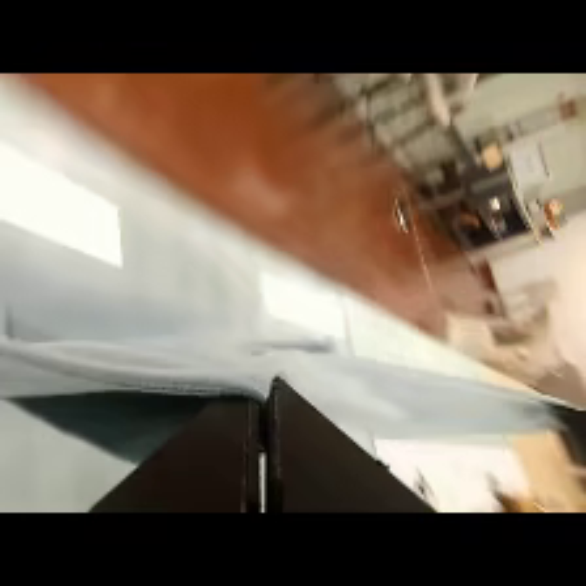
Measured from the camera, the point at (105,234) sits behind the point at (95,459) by 85 millimeters.
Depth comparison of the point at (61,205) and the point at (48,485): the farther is the point at (61,205).
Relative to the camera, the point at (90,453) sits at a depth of 528 millimeters.
